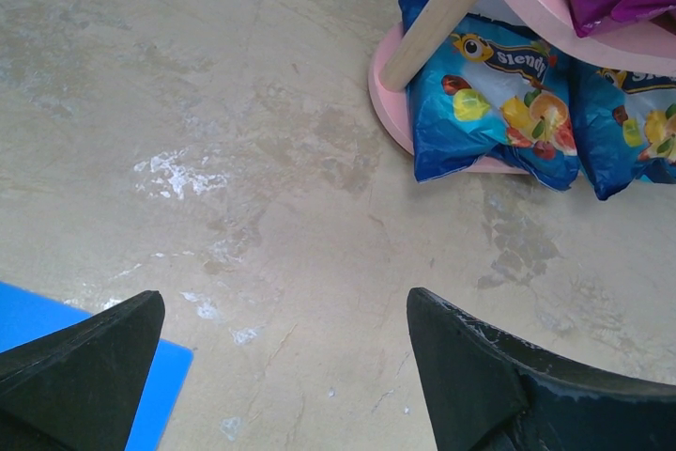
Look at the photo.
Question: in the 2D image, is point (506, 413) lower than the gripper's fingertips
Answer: Yes.

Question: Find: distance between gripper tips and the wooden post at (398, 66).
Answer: The fingertips are 300 millimeters from the wooden post.

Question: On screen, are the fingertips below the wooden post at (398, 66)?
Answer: Yes.

